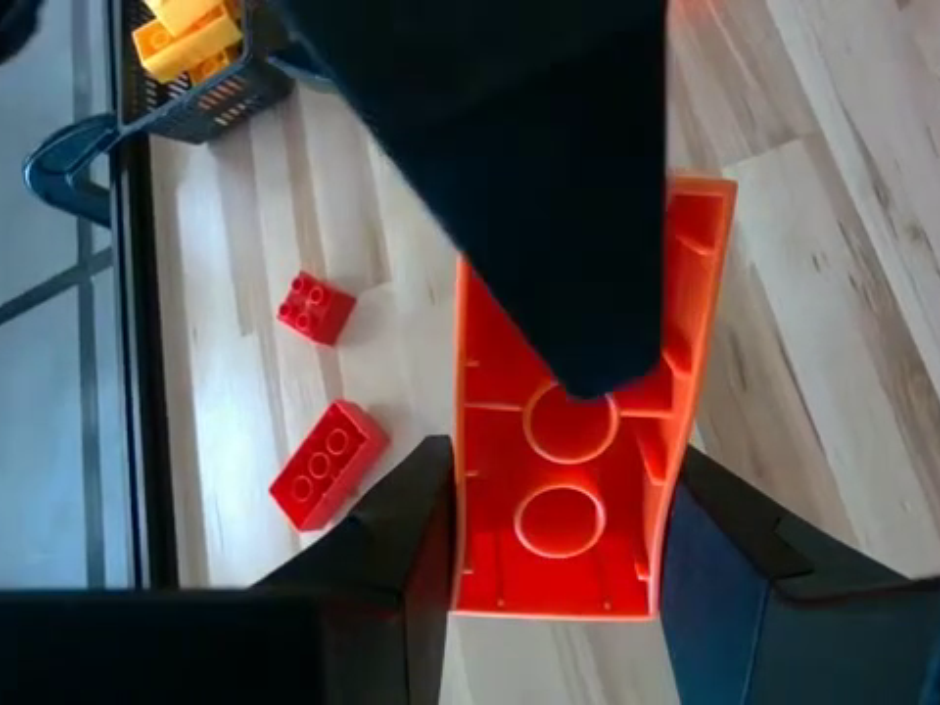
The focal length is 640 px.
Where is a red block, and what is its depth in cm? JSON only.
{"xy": [337, 453], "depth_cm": 32.5}
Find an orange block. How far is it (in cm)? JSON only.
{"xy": [568, 463], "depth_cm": 9.1}
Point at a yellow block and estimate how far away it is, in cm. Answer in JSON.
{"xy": [167, 51], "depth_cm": 40.5}
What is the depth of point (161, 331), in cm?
43.3
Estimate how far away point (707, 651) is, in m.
0.076
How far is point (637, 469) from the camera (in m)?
0.095
